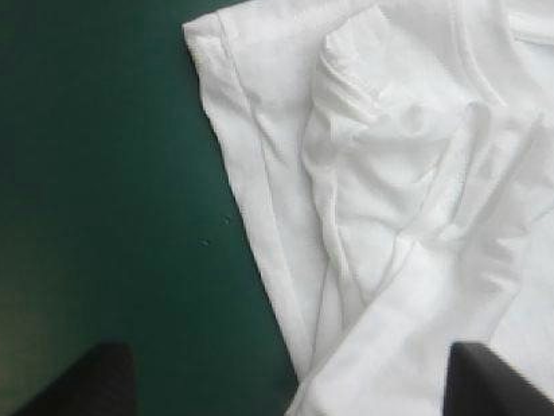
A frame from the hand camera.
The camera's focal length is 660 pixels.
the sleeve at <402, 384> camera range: 26.4 cm
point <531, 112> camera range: 28.9 cm
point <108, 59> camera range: 29.6 cm
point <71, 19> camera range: 29.7 cm
